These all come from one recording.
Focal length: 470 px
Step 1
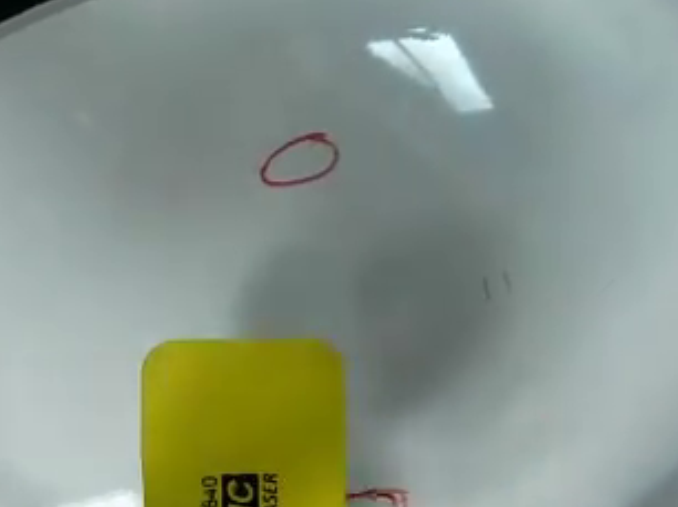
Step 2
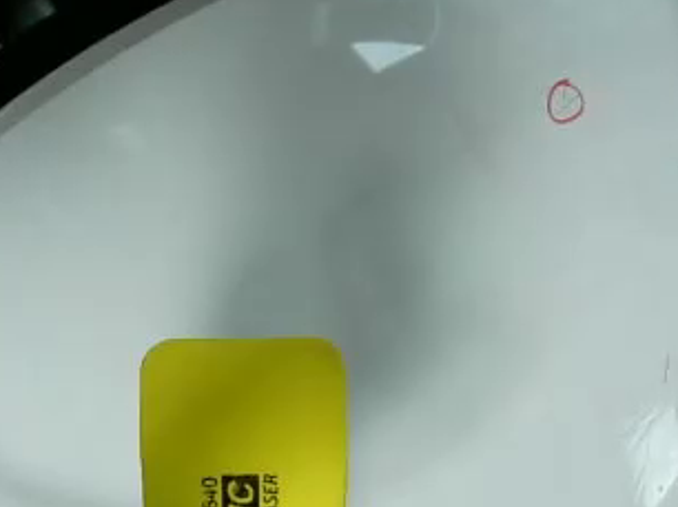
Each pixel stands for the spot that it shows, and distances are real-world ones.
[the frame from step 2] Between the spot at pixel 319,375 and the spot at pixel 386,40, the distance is 194 mm.
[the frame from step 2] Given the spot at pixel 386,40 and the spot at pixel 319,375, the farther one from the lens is the spot at pixel 386,40.
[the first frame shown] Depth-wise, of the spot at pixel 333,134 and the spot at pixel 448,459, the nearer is the spot at pixel 448,459.
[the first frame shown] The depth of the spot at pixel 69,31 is 210 mm.
